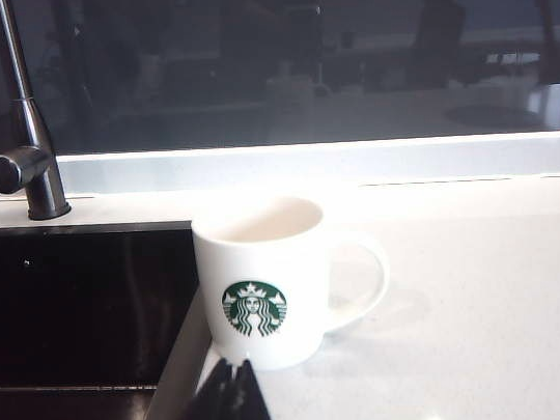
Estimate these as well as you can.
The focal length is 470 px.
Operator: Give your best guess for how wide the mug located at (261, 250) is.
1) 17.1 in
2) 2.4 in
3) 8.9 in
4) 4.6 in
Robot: 4) 4.6 in
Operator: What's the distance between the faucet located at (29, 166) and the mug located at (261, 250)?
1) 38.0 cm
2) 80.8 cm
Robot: 1) 38.0 cm
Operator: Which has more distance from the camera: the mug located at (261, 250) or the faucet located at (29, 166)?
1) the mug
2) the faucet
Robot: 2) the faucet
